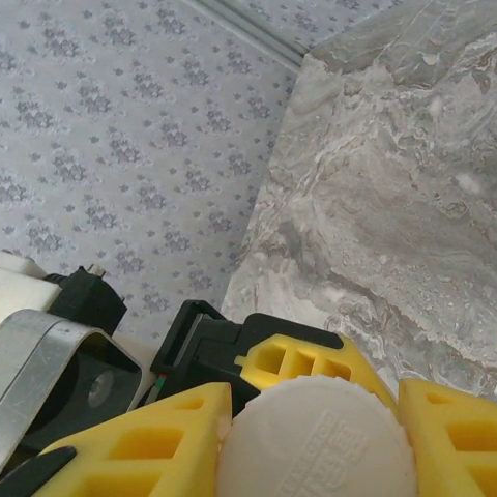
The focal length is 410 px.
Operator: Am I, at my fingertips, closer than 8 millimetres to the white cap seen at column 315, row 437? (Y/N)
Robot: N
